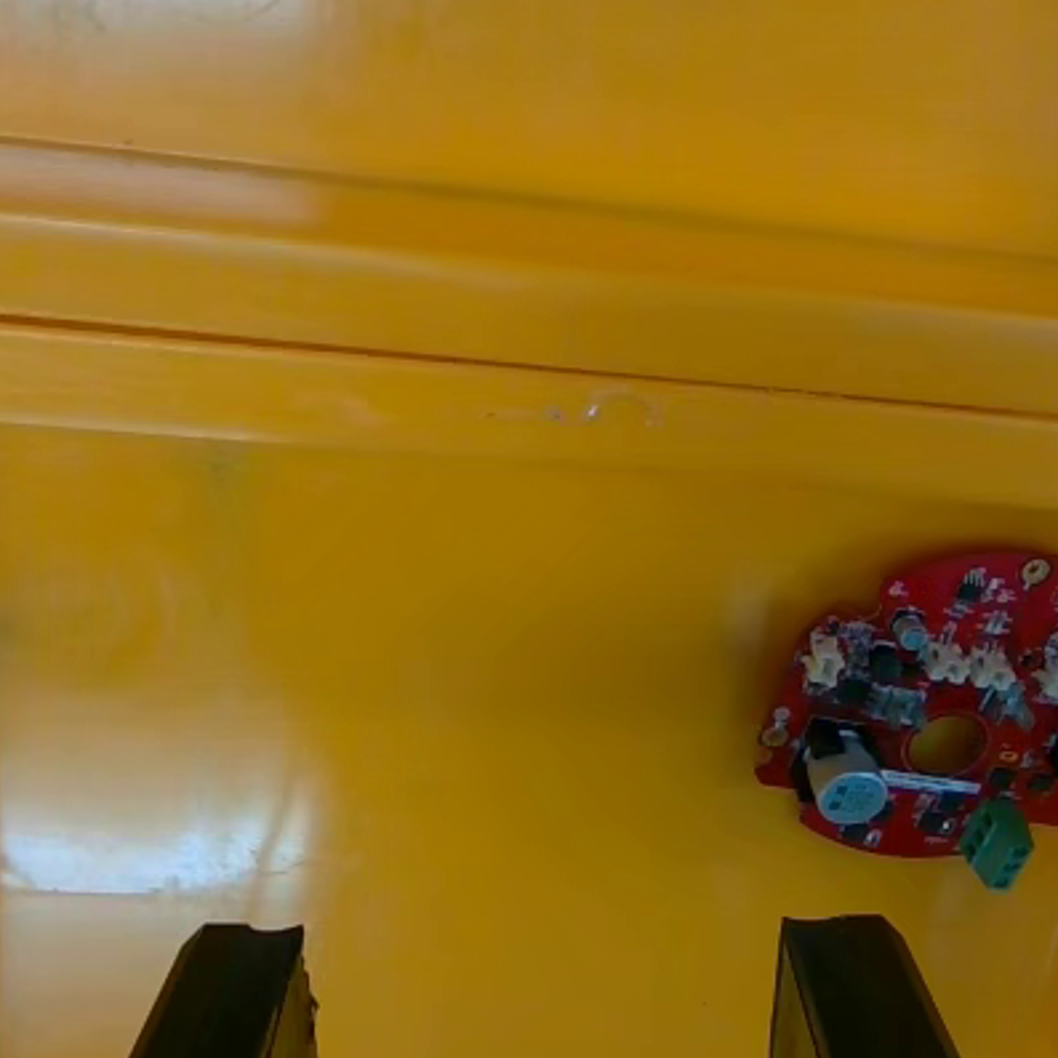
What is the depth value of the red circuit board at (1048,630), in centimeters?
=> 23.7 centimetres
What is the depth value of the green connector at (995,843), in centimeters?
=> 25.3 centimetres
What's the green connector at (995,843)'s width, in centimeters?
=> 1.7 centimetres
